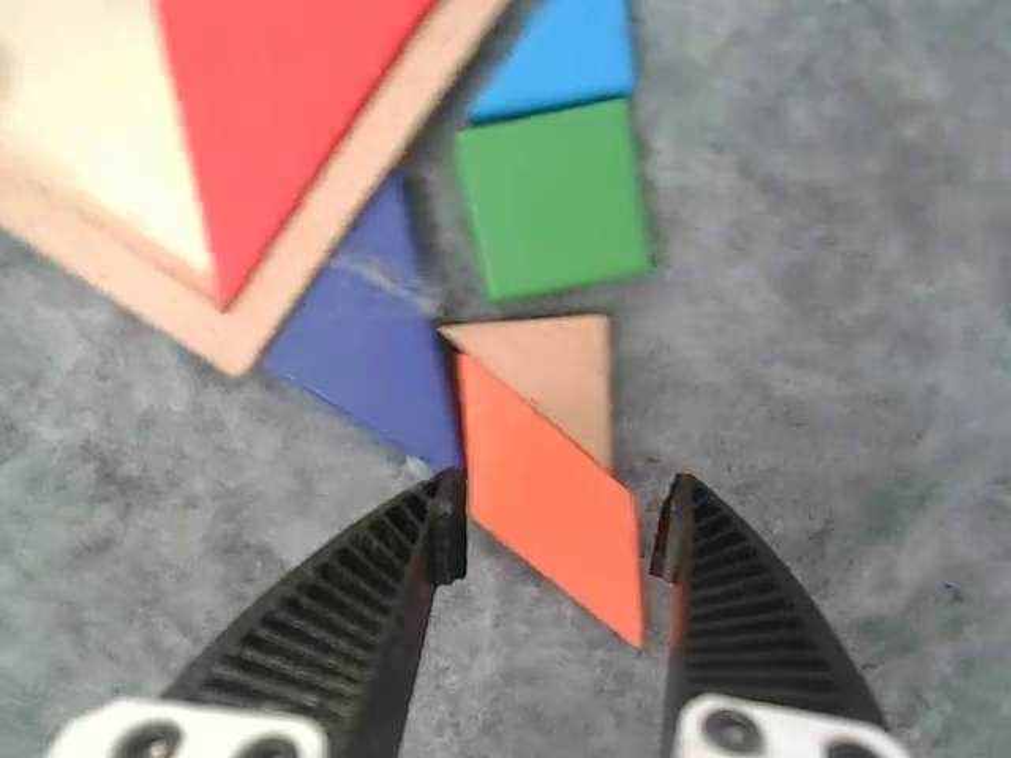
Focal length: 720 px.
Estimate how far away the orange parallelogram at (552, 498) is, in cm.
15.9
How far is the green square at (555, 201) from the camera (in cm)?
14.5
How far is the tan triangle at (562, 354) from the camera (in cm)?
14.9
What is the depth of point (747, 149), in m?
0.158
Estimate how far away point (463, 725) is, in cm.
16.6
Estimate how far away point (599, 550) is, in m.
0.157
